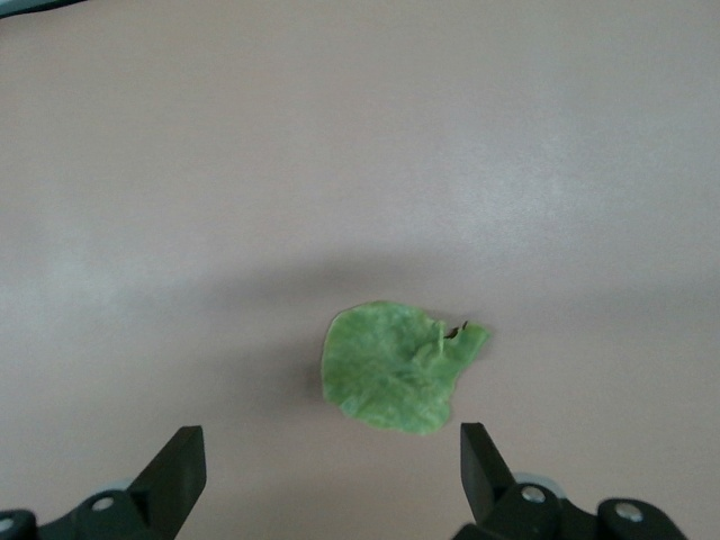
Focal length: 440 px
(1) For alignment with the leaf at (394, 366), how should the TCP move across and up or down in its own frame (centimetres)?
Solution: right by 3.8 centimetres, down by 3.7 centimetres
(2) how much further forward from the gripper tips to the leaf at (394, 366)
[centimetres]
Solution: 18.2 centimetres
